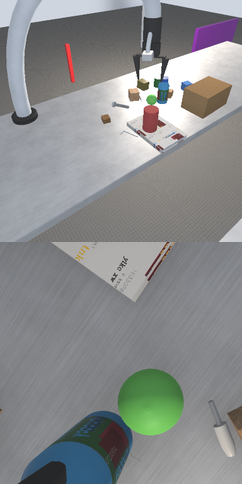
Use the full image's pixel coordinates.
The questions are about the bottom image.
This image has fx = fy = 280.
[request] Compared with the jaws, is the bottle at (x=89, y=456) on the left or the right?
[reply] That's left.
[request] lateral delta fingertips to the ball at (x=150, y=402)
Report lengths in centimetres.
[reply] My estimate is 1.2cm to the left.
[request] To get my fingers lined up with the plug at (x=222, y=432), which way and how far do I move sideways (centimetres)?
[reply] Something like 3.5cm to the right.
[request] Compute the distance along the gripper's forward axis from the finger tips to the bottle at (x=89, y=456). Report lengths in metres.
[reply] Something like 0.027m.
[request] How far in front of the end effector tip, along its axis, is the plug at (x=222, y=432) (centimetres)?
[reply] Roughly 8.7cm.
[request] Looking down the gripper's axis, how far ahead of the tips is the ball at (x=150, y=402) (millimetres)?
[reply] Approximately 57mm.
